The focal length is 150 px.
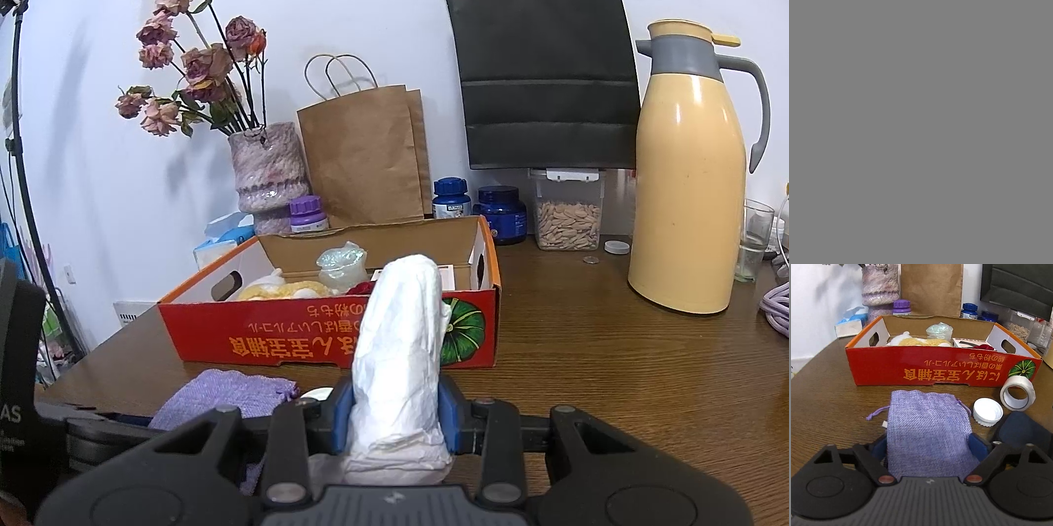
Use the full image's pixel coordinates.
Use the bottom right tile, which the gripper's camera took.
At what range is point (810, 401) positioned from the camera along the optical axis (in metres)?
0.21

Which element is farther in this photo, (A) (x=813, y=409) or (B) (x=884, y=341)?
(B) (x=884, y=341)

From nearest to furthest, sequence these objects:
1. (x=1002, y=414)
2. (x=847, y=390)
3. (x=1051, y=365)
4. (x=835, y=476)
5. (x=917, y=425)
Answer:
(x=835, y=476)
(x=917, y=425)
(x=1002, y=414)
(x=847, y=390)
(x=1051, y=365)

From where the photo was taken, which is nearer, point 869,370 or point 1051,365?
point 869,370

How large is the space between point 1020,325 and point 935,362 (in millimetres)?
430

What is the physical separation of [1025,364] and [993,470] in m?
0.22

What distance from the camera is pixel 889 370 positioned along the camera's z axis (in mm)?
218

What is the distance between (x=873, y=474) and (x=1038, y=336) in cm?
76.9

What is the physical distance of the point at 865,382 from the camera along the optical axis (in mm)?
234

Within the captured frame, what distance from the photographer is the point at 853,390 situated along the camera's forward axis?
0.23 m

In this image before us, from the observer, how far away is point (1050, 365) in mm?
327

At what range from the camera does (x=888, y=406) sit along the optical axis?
203mm

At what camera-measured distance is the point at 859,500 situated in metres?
0.04

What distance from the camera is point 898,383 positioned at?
0.23 meters

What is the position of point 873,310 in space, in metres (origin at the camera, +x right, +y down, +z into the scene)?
(-0.170, -0.284, 0.434)

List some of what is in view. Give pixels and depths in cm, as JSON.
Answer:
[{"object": "purple woven drawstring pouch", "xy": [928, 421], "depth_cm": 15.1}, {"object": "brown table", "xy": [821, 405], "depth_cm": 20.6}, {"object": "white ribbed cap", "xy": [988, 412], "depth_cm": 17.8}, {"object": "dark blue cloth", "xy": [1033, 435], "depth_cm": 13.6}, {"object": "orange cardboard tray", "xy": [942, 373], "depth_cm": 22.2}, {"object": "tape roll", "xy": [1017, 393], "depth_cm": 23.4}]

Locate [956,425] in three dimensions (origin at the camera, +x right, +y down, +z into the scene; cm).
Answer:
(3.5, 3.0, 14.7)

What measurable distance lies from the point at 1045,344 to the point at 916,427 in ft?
2.38
